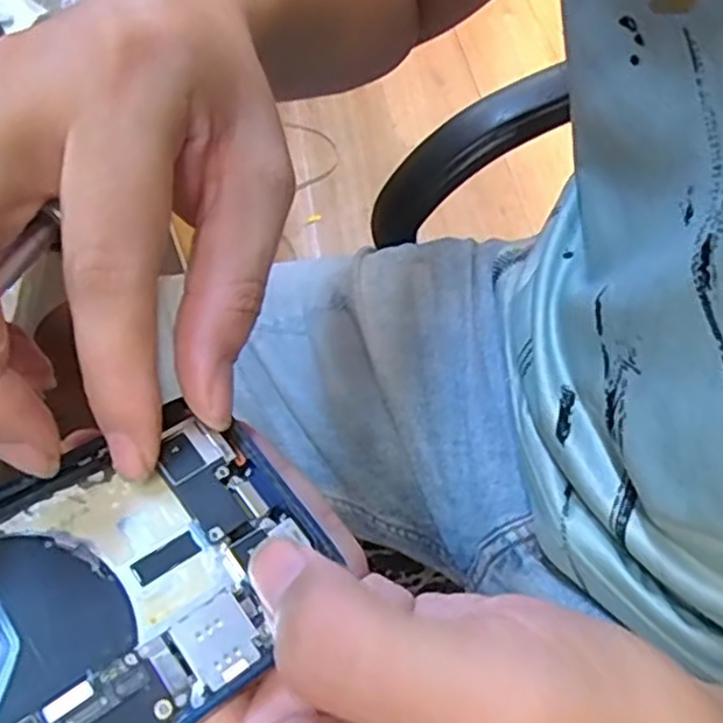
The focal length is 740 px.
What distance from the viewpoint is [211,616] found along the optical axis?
17.3 cm

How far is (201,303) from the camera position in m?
0.189

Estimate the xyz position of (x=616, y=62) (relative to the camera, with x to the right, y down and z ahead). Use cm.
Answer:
(10.3, -12.2, 30.0)

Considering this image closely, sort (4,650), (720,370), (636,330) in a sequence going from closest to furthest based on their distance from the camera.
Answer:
(4,650), (720,370), (636,330)

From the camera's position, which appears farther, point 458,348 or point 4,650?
point 458,348

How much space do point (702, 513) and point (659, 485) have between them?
2.1 centimetres

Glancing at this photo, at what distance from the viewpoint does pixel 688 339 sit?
0.281 metres

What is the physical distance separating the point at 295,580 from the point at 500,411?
0.300 meters

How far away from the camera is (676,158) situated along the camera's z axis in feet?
0.949

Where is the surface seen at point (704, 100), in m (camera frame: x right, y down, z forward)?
(0.123, -0.094, 0.268)

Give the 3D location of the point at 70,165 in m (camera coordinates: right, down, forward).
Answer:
(-0.066, -0.045, 0.162)

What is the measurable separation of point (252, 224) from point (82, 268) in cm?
5.0

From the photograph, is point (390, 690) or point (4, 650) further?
point (4, 650)

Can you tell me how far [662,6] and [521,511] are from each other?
26.0 cm

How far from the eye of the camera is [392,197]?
565mm

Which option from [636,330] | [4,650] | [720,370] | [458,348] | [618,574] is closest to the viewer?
[4,650]

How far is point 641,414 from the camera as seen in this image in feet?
1.037

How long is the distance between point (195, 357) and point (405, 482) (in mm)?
298

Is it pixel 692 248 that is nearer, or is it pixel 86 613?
pixel 86 613

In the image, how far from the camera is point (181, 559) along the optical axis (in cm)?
18.2

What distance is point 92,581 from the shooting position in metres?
0.174

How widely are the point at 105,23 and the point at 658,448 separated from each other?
255mm

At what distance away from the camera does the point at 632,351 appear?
31.7cm
